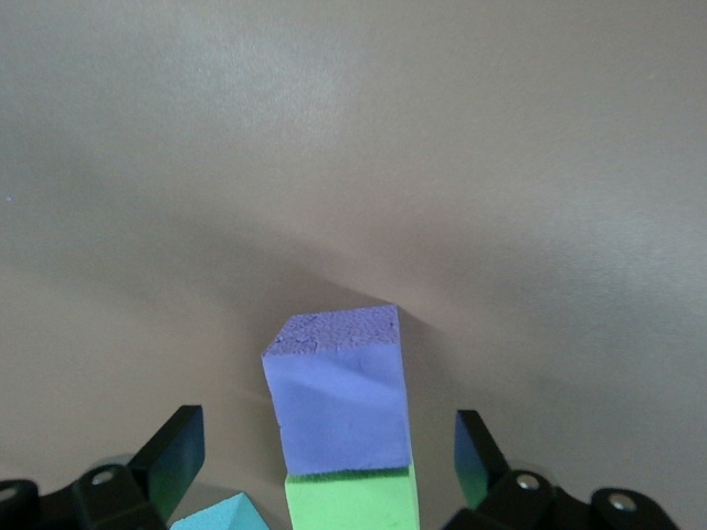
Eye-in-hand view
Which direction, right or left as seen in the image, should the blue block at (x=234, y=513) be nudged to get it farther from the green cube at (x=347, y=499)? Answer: Left
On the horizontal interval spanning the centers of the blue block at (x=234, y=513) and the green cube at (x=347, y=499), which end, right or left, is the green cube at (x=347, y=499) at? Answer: Right
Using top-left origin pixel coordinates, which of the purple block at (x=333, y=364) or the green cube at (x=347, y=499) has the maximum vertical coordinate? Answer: The green cube
